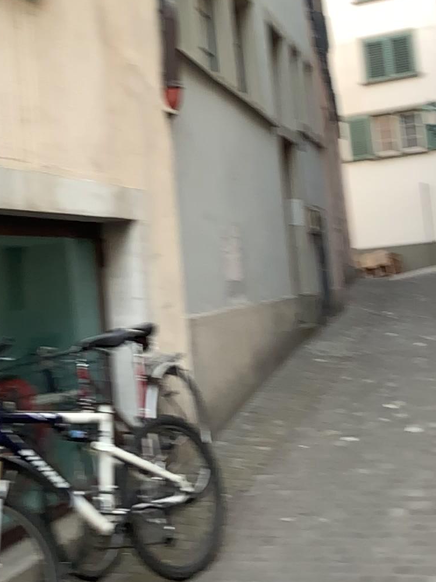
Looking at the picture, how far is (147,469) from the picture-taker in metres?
3.78

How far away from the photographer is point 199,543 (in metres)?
4.03

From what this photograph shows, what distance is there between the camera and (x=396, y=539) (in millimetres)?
4081

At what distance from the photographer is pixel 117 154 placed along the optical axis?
486 cm

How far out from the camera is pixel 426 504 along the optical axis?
448cm

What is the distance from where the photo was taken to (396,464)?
515 centimetres
